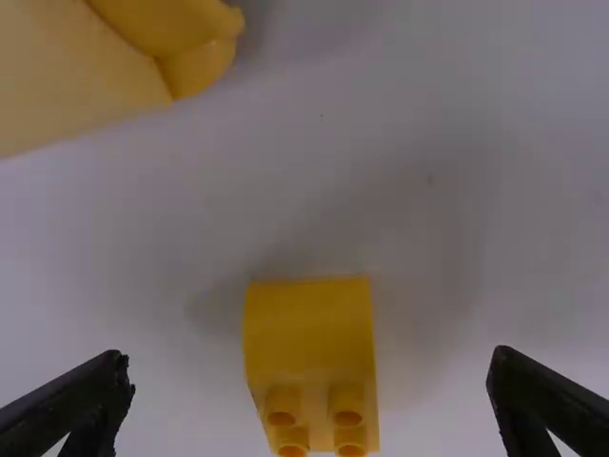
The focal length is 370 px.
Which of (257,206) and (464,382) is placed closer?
(257,206)

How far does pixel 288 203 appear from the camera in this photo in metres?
0.084

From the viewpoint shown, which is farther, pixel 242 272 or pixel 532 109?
pixel 242 272

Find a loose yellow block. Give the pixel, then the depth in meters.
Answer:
(313, 362), 0.084 meters

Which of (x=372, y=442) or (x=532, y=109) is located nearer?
(x=532, y=109)

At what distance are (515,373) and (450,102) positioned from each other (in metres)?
0.061

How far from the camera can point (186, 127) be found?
75 millimetres

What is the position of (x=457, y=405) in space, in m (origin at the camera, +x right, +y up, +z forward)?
(0.051, -0.058, 0.124)

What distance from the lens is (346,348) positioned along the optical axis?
0.084 meters

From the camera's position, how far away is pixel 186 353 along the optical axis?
0.382ft

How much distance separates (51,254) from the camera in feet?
0.317

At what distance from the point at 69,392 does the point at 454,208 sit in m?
0.088

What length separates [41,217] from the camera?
9.0 cm

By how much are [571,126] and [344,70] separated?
4.5cm

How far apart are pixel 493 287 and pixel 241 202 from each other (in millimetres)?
66

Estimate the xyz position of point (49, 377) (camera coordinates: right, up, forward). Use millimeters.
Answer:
(-89, -50, 129)

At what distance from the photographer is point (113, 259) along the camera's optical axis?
0.316ft

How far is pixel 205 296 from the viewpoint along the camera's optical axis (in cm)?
10.2
